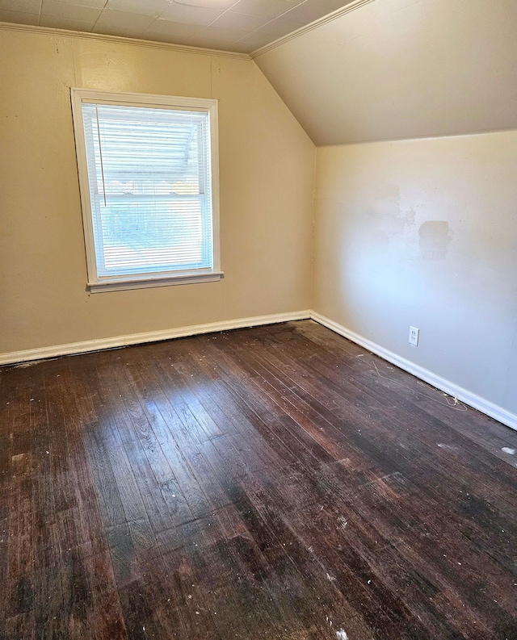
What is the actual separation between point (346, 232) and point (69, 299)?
2.37 m

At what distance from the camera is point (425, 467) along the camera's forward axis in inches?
85.7

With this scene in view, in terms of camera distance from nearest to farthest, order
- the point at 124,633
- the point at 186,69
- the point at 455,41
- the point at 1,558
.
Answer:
the point at 124,633, the point at 1,558, the point at 455,41, the point at 186,69

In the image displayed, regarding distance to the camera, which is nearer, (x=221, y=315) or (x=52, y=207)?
(x=52, y=207)

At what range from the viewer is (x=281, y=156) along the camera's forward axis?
3.92 metres

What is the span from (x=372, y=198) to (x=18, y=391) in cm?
294

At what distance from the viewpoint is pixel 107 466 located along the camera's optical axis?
7.21ft

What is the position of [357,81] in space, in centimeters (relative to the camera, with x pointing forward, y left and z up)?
(291, -66, 160)

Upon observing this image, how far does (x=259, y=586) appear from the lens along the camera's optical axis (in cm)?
154

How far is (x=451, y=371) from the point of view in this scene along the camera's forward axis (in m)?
2.90

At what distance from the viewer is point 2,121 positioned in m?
2.95

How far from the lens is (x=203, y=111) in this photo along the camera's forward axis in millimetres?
3523

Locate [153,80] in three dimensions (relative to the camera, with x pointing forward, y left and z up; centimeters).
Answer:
(329, 80, 181)

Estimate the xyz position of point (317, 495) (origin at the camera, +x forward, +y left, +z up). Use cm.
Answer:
(199, -27, -80)

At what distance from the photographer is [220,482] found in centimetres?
207

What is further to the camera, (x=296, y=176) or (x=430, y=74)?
(x=296, y=176)

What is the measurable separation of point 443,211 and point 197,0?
192 centimetres

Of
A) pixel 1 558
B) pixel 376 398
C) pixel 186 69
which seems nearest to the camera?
pixel 1 558

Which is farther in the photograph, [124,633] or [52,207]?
[52,207]

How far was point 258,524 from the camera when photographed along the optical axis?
71.7 inches

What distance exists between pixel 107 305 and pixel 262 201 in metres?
1.64

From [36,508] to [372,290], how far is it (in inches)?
108

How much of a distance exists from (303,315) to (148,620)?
329cm
